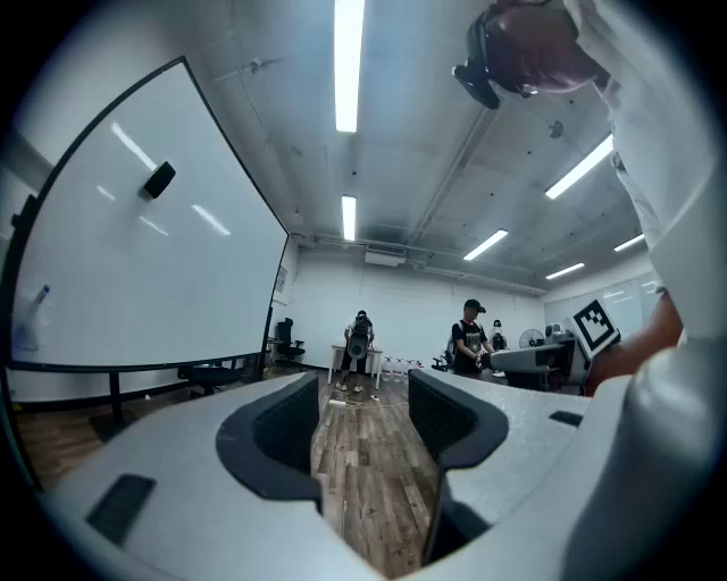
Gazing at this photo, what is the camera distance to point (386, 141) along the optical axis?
6.722ft

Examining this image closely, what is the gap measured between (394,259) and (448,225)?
162.9 cm

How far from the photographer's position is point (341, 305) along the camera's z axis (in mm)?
4722

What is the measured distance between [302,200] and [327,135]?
5.154ft

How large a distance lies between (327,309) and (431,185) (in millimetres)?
3852

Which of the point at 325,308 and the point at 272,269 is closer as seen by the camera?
the point at 272,269

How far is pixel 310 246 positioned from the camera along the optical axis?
15.977ft

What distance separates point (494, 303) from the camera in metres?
5.153

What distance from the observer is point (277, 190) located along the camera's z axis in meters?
2.677

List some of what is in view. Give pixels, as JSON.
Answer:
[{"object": "whiteboard", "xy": [135, 250]}]

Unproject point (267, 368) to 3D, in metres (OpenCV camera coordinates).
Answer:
(-2.050, 1.671, 3.091)

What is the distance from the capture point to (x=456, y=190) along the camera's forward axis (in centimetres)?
291.3

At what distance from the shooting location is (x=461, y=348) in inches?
74.82

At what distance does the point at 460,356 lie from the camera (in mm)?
1894

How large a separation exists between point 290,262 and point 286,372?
277.7 cm

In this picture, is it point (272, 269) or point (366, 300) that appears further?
point (366, 300)

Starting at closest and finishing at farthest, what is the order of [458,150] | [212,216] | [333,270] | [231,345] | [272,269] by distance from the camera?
[212,216] < [231,345] < [272,269] < [458,150] < [333,270]

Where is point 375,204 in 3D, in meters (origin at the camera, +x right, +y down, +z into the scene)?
(0.191, -1.757, 3.405)
